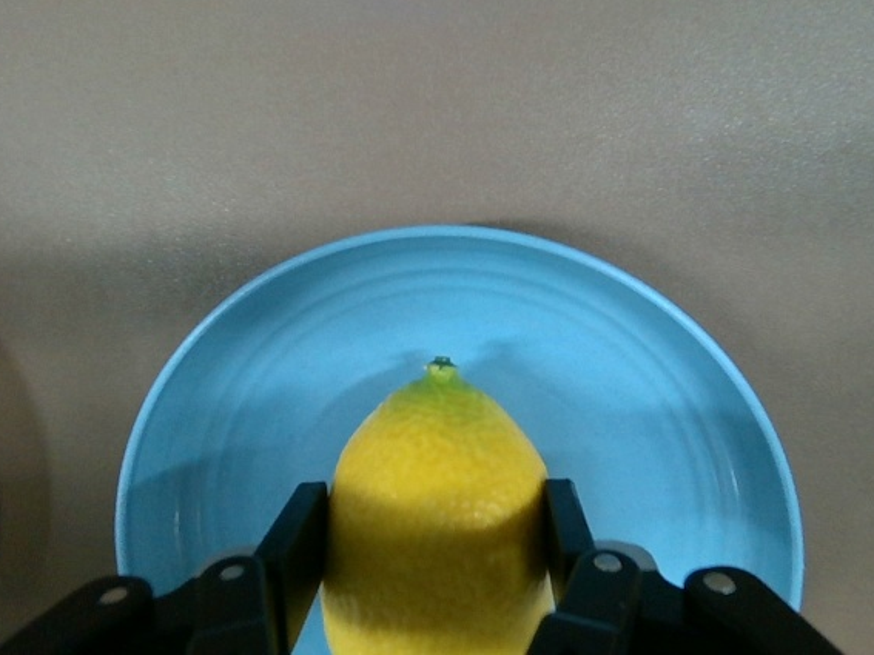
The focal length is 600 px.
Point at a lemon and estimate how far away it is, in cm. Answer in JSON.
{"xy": [435, 569], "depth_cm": 12.7}
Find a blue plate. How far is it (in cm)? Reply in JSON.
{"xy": [634, 407], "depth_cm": 17.1}
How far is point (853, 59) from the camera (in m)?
0.165
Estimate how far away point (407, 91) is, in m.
0.174
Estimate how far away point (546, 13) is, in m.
0.169
